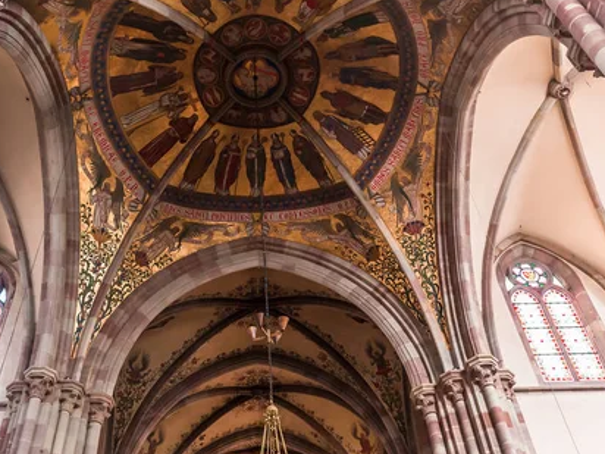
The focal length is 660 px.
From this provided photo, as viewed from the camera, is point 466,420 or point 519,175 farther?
point 519,175

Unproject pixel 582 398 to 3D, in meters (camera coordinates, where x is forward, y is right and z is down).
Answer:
(11.86, 4.90, 3.02)

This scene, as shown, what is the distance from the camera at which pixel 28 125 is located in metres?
11.3

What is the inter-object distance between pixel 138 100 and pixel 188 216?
8.30 feet

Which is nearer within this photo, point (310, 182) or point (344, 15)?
point (344, 15)

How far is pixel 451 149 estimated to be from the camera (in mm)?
12207

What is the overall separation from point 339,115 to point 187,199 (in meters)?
3.46

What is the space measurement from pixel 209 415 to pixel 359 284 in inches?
322

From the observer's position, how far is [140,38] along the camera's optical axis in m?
11.2

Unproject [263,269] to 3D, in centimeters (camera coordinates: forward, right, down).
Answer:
(1439, -86, 93)

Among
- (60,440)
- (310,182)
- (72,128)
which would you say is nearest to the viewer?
(60,440)

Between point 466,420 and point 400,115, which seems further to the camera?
point 400,115

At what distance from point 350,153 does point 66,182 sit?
5.38 m

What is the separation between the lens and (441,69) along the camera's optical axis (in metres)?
11.6

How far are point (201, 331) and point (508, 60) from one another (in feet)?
29.6

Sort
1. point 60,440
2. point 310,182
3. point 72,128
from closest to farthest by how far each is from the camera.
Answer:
point 60,440, point 72,128, point 310,182

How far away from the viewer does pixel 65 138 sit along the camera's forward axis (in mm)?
11332

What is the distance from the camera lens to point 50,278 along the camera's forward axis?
11.3m

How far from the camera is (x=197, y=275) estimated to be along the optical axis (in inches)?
514

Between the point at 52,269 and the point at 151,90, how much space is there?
3.72 metres

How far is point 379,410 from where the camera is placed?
15537 mm

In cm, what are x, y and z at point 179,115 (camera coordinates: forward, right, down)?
(1256, -237, -215)

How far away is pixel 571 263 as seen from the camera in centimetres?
1399
